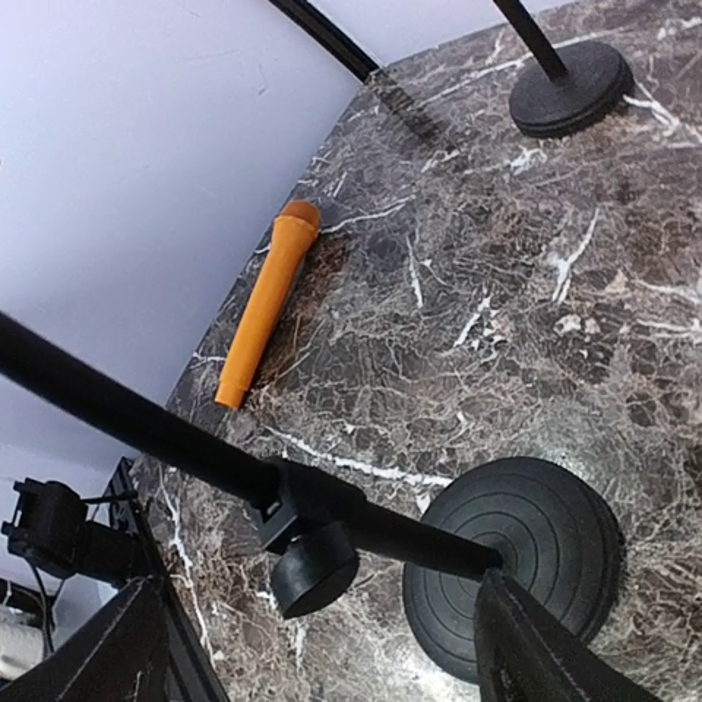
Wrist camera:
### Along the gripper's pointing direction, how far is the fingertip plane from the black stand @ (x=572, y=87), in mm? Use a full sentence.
The forward offset of the black stand @ (x=572, y=87) from the gripper's fingertips along the approach axis is 304mm.

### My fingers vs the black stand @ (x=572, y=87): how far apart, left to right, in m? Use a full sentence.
For the fingers to line up with the black stand @ (x=572, y=87), the hand should shift 0.190m right.

